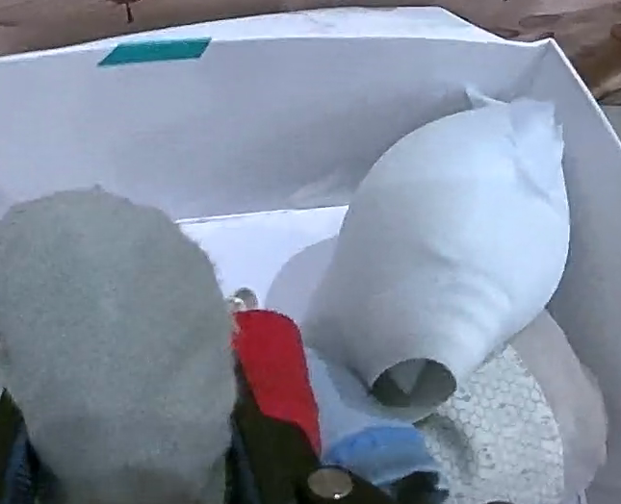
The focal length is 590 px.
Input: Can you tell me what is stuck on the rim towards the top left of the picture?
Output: It is a short strip of green tape.
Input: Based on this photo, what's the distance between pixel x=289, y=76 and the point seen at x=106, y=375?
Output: approx 7.2 inches
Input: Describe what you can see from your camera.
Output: I am looking into a white box with several things in it, including a large pale object with a round opening and a white piece with a honeycomb texture. A fuzzy grey pad and some red and black parts are close to the camera at the lower left and centre. Patterned brown fabric shows beyond the box.
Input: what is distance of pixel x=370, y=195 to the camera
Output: About 8.8 inches from the camera.
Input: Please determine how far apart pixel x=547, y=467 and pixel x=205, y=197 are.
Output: About 8.1 inches, straight-line.
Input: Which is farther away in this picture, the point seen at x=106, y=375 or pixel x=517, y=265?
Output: Pixel x=517, y=265 is deeper.
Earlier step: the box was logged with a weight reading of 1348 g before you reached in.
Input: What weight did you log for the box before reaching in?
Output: The box's logged weight was 1348 g.
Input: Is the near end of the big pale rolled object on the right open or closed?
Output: Open, with a round hole
